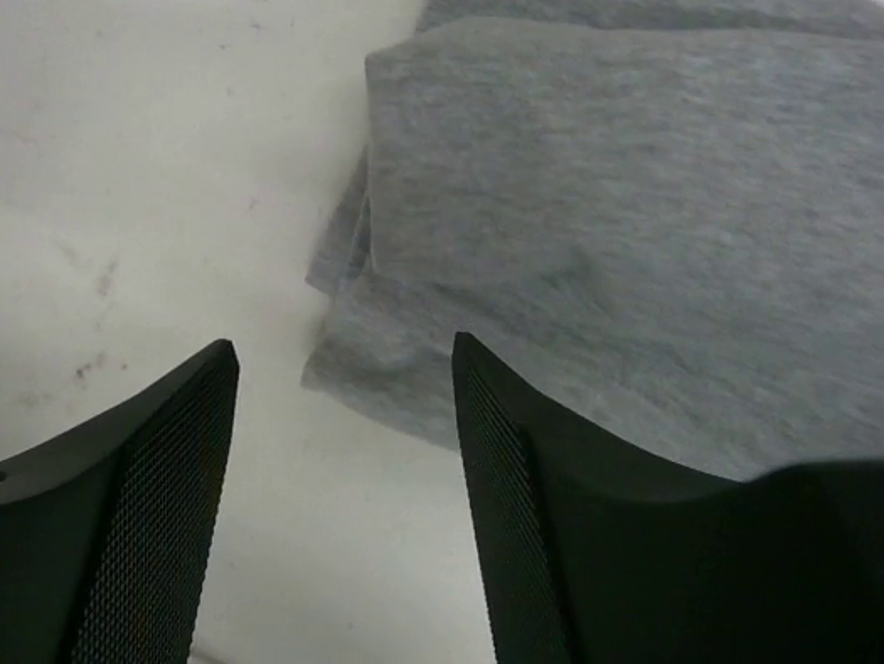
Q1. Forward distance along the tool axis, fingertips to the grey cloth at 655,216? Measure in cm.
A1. around 5.2 cm

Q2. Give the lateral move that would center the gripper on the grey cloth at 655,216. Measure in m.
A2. right 0.090 m

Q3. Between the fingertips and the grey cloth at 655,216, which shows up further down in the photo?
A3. the fingertips

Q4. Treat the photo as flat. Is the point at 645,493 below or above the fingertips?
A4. below

